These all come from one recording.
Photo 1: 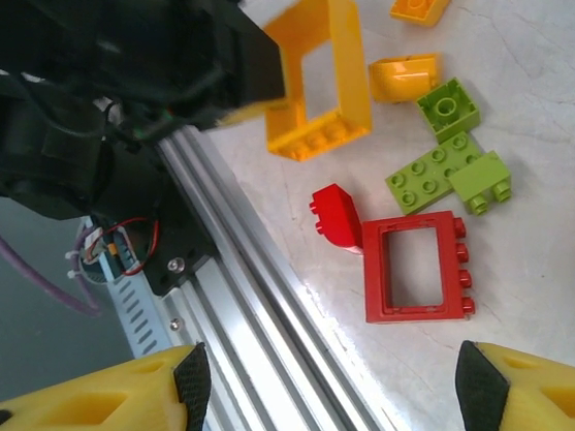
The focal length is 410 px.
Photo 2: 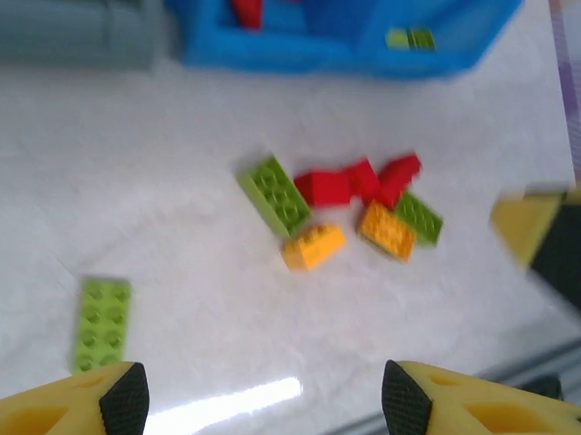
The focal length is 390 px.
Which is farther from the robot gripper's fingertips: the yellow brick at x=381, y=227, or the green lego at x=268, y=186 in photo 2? The yellow brick
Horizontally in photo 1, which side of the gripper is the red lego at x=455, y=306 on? Right
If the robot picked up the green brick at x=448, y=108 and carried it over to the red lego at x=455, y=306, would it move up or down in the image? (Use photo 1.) Down
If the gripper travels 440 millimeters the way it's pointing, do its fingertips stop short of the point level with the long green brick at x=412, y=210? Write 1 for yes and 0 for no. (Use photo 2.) 0
